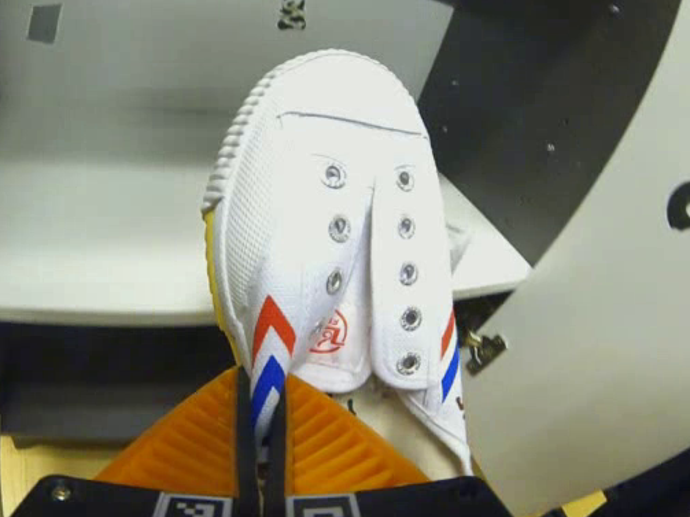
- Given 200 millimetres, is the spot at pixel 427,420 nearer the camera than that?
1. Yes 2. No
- 1
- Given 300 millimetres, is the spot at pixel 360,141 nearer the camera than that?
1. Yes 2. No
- 1
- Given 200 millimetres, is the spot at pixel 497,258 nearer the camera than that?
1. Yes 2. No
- 2
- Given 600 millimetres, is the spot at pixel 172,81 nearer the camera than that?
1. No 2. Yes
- 2
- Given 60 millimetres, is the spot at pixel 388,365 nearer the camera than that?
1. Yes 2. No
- 2
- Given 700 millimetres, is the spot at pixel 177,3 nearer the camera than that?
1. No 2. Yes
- 2
